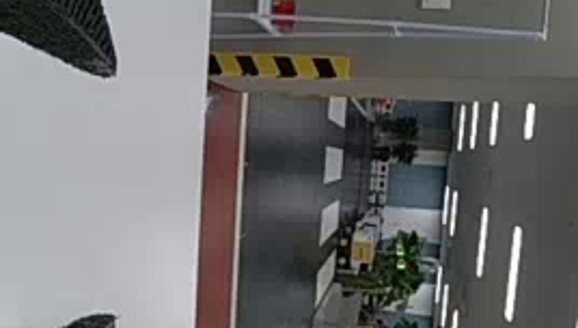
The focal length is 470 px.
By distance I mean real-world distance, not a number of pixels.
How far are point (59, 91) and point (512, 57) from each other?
79.58 inches

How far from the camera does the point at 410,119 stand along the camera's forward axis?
11.47 metres

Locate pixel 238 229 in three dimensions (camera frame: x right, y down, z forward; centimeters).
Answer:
(-35.0, 46.2, 325.2)

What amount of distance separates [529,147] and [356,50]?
4.73m

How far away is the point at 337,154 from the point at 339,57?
5.79m

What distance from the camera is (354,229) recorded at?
401.73 inches

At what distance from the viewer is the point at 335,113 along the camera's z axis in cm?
744.8

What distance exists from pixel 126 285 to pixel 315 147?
5572mm

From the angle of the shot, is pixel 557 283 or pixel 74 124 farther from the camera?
pixel 557 283

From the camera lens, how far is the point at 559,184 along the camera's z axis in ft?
15.34

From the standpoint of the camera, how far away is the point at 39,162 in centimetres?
36.1

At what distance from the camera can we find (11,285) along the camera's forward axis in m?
0.34

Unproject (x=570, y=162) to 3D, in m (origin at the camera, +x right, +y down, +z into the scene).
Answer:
(2.725, -0.010, 4.428)

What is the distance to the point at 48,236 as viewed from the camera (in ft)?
1.22

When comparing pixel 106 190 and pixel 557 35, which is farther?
pixel 557 35

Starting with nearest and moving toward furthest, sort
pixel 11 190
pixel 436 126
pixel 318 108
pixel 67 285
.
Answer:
1. pixel 11 190
2. pixel 67 285
3. pixel 318 108
4. pixel 436 126

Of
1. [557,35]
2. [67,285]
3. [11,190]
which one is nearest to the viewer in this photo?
[11,190]

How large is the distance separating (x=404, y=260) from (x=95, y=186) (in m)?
9.38

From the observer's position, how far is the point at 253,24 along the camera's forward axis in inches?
88.08

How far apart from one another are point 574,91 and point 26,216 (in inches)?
98.25

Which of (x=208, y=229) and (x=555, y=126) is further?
(x=555, y=126)

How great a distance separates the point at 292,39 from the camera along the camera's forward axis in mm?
2216

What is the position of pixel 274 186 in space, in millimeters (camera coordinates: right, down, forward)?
(-120, 205, 4146)
